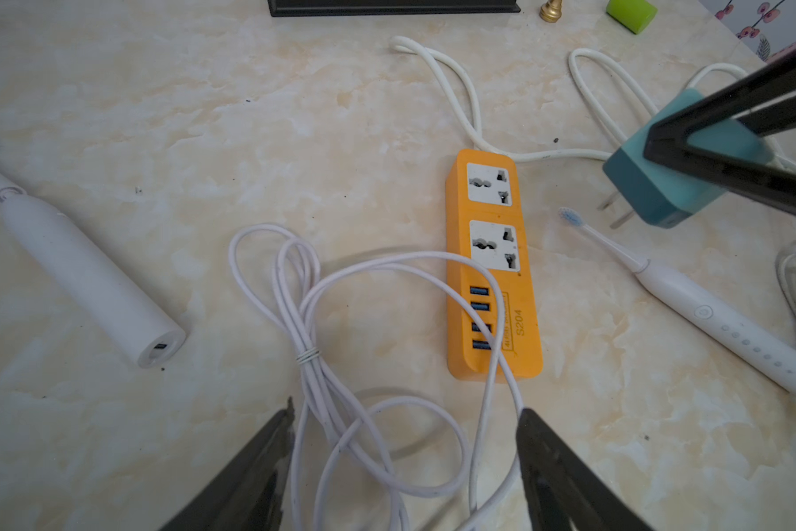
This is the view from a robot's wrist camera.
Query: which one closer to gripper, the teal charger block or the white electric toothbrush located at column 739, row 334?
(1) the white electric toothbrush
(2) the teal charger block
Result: (2)
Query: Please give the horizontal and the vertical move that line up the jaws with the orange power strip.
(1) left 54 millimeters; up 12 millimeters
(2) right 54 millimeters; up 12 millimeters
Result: (2)
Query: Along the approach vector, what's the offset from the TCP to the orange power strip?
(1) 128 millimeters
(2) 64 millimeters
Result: (1)
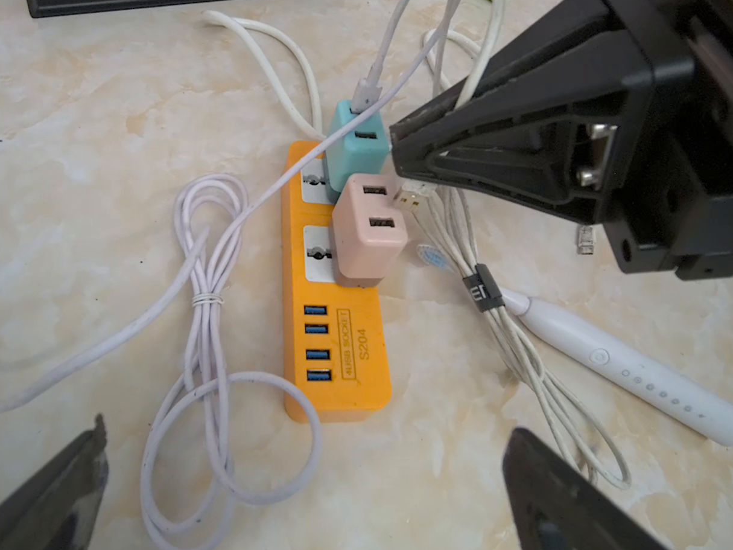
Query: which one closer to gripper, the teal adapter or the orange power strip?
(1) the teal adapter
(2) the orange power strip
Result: (2)
